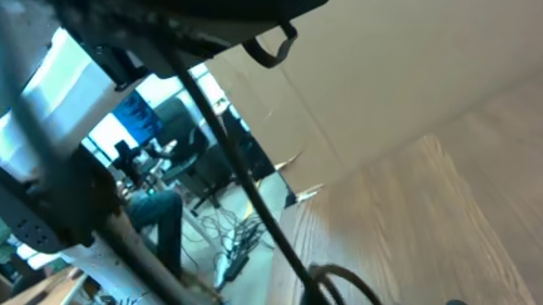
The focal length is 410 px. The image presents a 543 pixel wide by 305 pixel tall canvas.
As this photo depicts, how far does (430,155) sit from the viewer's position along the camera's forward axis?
860 millimetres

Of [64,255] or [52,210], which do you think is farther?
[64,255]

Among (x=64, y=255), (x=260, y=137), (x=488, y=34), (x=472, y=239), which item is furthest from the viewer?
(x=260, y=137)

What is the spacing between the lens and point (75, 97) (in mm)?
307

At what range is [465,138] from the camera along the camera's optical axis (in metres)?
0.83

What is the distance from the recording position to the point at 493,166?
0.70m

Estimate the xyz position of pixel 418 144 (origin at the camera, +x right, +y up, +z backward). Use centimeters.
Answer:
(33.9, 1.7, -92.7)

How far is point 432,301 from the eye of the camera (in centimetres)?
54.2

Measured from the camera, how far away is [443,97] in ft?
3.07

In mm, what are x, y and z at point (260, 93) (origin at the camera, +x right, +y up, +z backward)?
(-26, 141, -993)

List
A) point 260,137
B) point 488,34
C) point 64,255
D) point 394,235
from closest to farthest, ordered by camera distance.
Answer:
point 64,255
point 394,235
point 488,34
point 260,137

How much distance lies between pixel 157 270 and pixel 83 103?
23.0cm

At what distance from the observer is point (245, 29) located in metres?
0.14

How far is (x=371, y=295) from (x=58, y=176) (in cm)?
45.5

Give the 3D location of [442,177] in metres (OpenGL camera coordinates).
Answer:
(0.328, -0.048, -0.765)

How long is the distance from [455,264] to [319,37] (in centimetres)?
57.4

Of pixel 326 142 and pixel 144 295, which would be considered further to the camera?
pixel 326 142

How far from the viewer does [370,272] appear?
662 millimetres

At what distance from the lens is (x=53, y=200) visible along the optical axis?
392 mm

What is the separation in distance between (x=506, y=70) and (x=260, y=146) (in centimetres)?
60.1

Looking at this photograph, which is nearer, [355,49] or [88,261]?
[88,261]

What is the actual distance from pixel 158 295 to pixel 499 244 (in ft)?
1.51

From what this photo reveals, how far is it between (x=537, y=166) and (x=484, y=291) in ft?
0.85
